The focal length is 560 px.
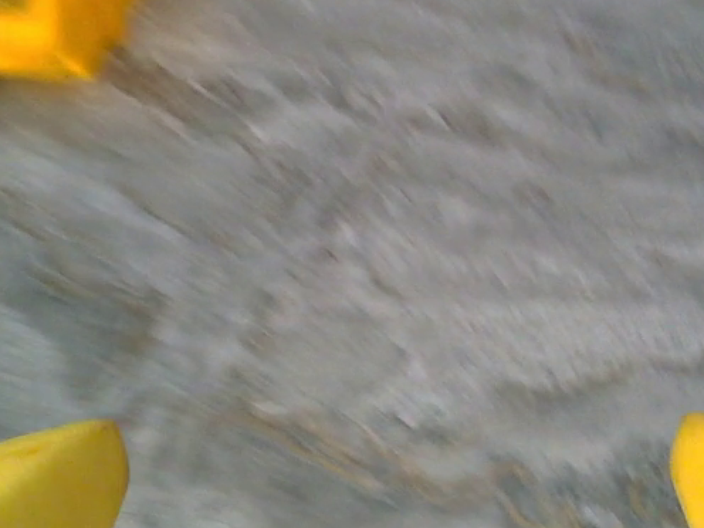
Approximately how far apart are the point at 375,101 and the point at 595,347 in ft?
0.533

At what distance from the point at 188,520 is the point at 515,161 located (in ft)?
0.657

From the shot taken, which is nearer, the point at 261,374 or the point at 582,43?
the point at 261,374

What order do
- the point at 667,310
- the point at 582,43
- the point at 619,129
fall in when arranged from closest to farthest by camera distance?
1. the point at 667,310
2. the point at 619,129
3. the point at 582,43

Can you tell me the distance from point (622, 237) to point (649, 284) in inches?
0.94

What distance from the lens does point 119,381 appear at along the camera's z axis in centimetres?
22.3

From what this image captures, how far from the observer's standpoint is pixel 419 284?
0.231 meters

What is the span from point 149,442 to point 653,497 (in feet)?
0.582

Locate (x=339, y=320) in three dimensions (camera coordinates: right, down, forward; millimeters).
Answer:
(-4, 22, 227)

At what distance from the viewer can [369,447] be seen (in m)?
0.201

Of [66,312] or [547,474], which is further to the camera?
[66,312]

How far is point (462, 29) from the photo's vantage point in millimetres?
309

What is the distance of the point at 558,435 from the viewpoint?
0.195 meters

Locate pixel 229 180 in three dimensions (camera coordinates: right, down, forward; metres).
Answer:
(-0.058, -0.040, 0.268)

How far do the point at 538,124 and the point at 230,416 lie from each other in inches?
7.70

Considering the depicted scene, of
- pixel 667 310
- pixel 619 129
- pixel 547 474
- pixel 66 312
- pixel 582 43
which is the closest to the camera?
pixel 547 474

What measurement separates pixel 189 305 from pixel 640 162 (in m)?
0.215

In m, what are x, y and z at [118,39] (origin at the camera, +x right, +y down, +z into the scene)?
(-0.136, -0.132, 0.327)

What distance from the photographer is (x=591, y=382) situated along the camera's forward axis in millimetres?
203

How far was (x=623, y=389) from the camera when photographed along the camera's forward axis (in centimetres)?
20.1

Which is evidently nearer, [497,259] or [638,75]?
[497,259]

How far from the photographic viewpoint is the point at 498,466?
7.59 inches

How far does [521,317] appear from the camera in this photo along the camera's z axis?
0.718ft
